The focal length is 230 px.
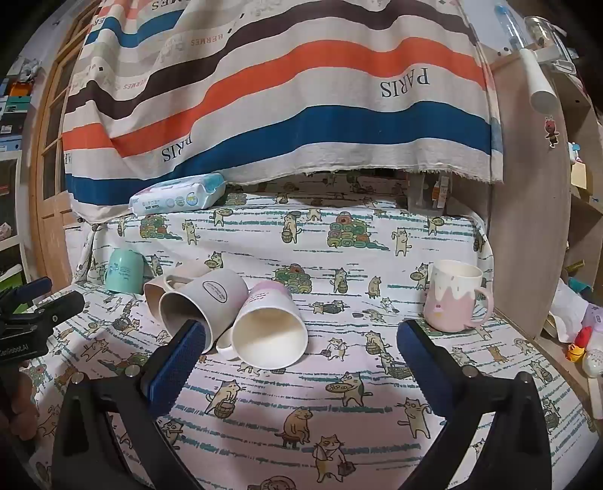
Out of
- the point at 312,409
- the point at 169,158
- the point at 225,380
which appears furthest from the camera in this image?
the point at 169,158

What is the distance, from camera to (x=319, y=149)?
337 mm

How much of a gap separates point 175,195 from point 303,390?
15.76 inches

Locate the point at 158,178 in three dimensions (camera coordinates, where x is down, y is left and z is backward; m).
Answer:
(-0.196, 0.367, -0.488)

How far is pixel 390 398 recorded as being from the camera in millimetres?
182

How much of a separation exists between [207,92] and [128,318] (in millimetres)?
480

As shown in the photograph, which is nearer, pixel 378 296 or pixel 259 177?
pixel 378 296

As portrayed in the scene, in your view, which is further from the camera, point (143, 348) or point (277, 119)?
point (277, 119)

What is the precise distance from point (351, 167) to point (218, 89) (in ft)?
1.088

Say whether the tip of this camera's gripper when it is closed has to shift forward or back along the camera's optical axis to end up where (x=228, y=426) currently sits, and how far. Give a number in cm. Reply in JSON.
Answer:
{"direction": "forward", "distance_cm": 2.3}

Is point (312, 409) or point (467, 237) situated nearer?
point (312, 409)

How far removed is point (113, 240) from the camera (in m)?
0.427

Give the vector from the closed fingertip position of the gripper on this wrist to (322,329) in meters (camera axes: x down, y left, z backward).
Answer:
(0.068, -0.028, -0.181)

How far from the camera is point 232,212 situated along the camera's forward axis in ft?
1.321

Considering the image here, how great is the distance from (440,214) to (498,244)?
0.469ft

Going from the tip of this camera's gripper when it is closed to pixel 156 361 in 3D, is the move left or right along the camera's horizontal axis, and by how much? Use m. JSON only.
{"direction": "left", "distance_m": 0.056}

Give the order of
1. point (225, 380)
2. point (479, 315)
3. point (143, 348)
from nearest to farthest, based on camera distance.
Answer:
point (225, 380) → point (143, 348) → point (479, 315)

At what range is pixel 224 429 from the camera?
149 mm

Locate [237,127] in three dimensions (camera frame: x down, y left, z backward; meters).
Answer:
(-0.252, 0.127, -0.400)

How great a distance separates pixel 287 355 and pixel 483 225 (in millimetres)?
446

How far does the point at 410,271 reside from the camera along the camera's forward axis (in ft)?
1.309

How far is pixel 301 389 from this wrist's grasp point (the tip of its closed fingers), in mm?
123

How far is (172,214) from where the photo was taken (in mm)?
411

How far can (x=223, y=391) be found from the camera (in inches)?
7.64

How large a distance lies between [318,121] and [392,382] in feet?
1.221

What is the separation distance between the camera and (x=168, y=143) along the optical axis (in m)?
0.446

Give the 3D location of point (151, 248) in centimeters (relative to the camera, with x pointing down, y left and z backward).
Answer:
(-1.2, 32.7, -43.0)
